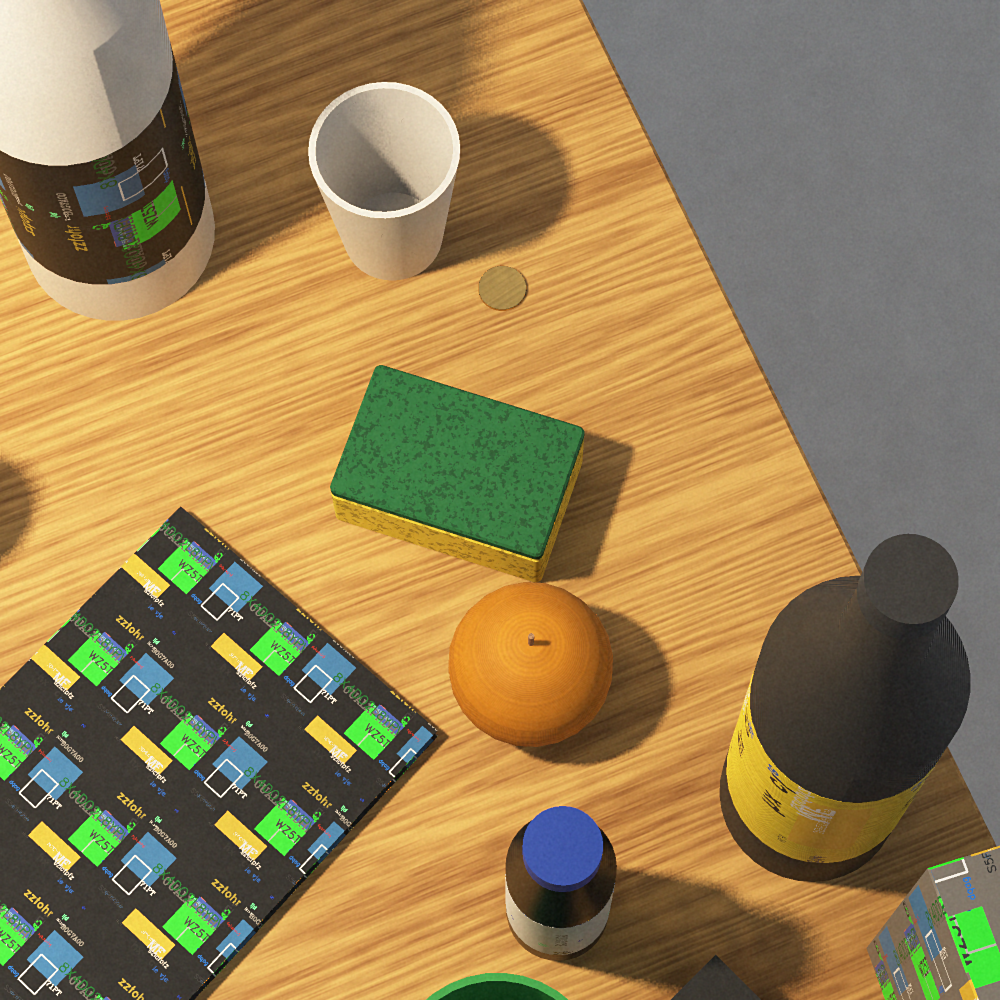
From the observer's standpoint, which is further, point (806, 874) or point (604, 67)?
point (604, 67)

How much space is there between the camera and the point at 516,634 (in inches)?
41.48

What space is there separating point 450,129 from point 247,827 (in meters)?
0.310

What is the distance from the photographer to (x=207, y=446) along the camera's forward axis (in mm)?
1150

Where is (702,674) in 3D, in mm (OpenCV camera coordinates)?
(88, 76, 1113)

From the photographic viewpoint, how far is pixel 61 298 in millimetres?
1163

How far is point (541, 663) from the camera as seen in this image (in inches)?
41.34

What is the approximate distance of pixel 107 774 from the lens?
1.090m

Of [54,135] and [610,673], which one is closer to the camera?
[54,135]

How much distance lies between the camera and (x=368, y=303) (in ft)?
3.848

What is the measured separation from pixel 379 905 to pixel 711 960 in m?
0.145

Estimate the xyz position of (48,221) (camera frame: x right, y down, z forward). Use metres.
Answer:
(-0.189, -0.117, 1.077)

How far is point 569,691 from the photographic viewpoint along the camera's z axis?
41.47 inches

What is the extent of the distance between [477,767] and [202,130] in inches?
13.06

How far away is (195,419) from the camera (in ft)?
3.787

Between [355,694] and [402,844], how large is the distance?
2.64 inches
